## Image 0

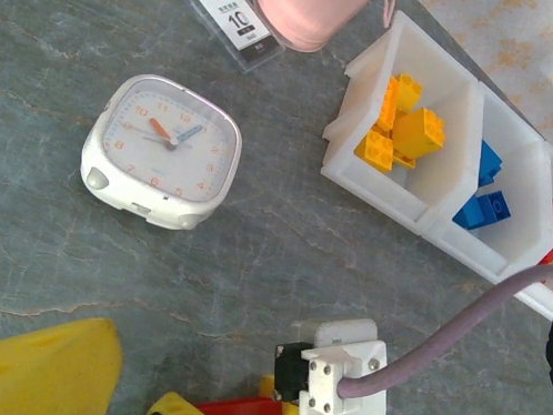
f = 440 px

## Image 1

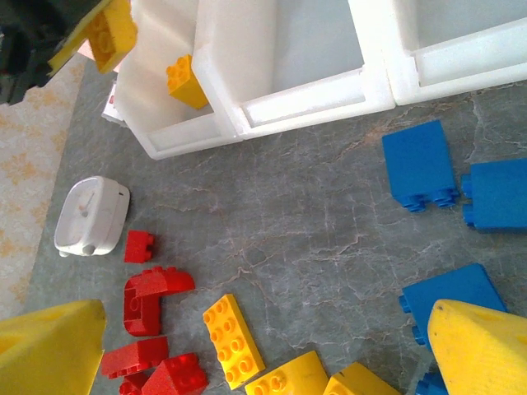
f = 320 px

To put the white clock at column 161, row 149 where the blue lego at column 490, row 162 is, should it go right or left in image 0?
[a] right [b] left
[a] right
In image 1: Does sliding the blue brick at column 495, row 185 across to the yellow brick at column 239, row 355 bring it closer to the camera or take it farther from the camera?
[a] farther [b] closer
[a] farther
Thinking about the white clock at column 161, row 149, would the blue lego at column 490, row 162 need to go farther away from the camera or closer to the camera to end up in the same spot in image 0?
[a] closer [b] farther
[a] closer
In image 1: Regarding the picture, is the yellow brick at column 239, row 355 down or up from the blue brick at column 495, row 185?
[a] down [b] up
[a] down
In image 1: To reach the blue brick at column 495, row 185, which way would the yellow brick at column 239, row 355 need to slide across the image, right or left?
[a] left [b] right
[b] right
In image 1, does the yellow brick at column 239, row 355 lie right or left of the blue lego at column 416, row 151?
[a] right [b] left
[b] left
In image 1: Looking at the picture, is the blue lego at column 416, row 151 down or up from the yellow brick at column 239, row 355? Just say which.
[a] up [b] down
[a] up
